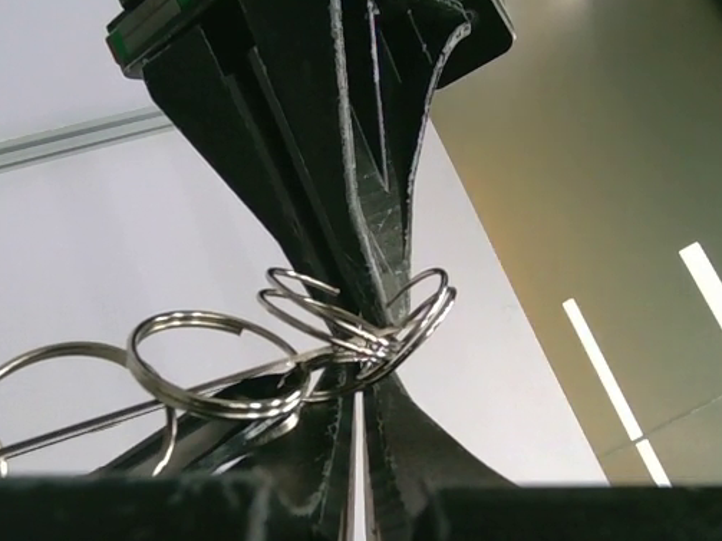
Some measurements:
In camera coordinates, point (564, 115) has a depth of 1.146 m.
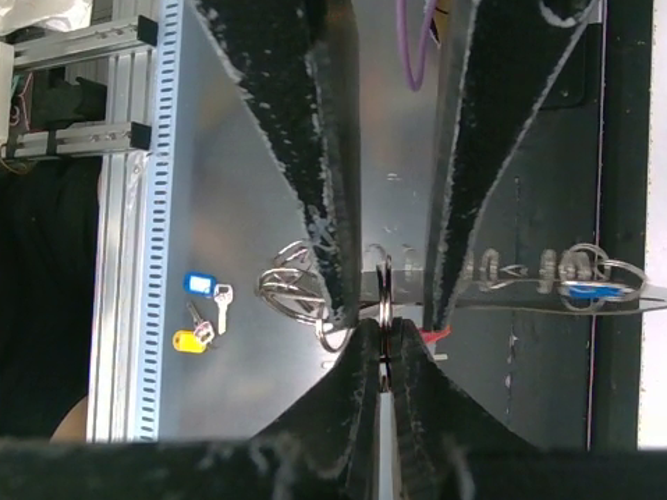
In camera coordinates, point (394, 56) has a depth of 0.549 m.
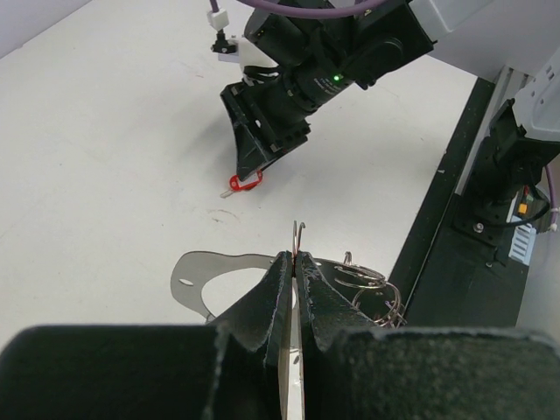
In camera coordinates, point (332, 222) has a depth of 0.519 m.
